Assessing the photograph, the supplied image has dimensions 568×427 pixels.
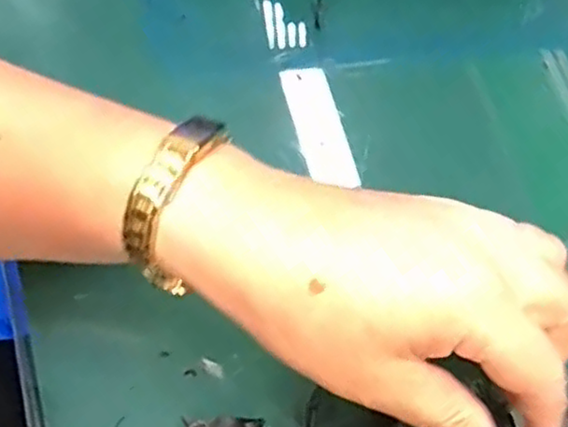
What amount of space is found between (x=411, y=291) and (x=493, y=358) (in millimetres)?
38

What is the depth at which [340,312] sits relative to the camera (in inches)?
7.76

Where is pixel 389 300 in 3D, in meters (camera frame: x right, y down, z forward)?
(0.030, 0.024, 0.191)

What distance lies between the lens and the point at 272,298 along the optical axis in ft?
0.66

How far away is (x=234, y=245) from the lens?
0.672ft

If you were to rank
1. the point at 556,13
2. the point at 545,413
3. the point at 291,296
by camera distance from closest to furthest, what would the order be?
the point at 291,296 < the point at 545,413 < the point at 556,13

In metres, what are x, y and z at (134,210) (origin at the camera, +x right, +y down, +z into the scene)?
(-0.043, 0.000, 0.208)

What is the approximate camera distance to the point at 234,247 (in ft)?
0.67

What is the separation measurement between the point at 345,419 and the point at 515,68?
38.6 centimetres

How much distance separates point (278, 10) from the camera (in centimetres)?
47.4

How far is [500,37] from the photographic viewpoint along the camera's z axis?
0.52 meters

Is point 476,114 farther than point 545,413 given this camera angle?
Yes

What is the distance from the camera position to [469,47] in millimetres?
524

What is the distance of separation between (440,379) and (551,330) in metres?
0.05

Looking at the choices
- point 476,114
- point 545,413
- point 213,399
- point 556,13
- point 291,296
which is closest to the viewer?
point 291,296

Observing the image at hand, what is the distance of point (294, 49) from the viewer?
497 mm

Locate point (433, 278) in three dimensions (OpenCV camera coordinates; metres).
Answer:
(0.042, 0.018, 0.190)

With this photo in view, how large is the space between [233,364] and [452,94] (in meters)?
0.34

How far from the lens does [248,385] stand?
319mm

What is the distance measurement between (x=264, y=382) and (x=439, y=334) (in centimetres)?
14.4

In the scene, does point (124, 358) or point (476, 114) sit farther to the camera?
point (476, 114)

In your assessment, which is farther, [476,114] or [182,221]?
[476,114]

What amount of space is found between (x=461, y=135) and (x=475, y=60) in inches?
3.70
